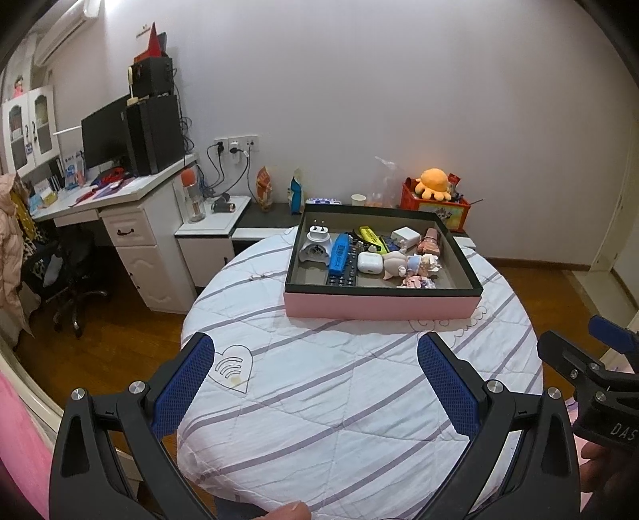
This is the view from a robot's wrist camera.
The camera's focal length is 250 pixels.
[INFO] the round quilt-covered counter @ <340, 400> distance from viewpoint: 24 cm
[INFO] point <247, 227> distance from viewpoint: 112 cm
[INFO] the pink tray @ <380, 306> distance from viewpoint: 31 cm
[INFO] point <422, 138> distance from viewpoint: 106 cm
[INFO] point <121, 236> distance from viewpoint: 87 cm
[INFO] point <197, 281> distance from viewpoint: 124 cm
